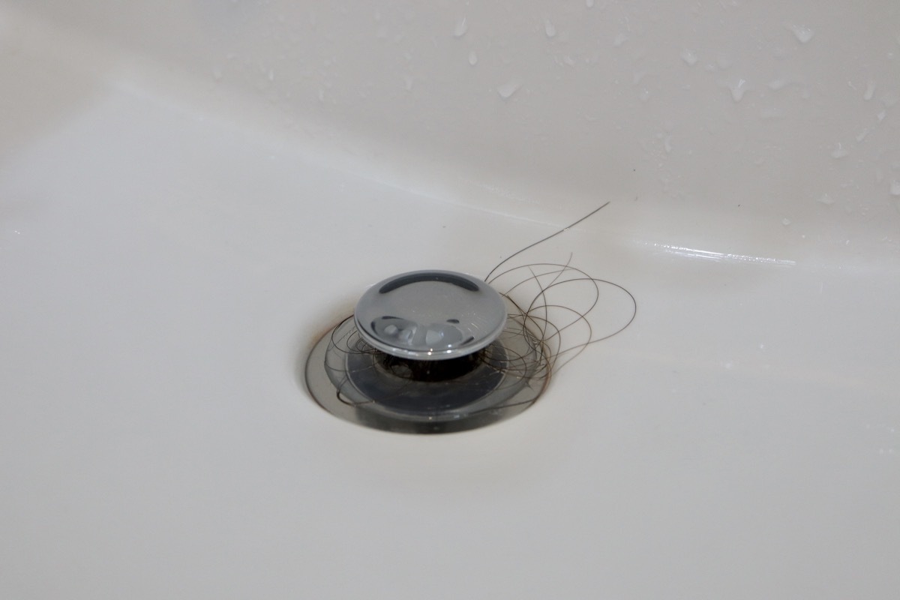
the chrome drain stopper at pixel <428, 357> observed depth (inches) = 13
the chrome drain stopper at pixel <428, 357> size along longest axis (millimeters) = 62
